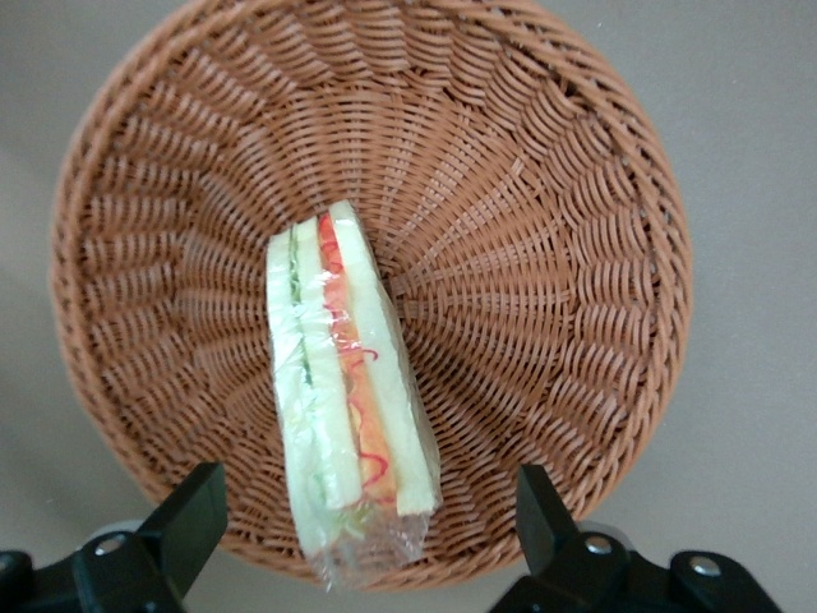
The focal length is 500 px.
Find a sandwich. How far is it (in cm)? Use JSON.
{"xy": [344, 402], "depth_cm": 18.4}
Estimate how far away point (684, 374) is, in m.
0.269
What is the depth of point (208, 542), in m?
0.136
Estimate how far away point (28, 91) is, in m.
0.273
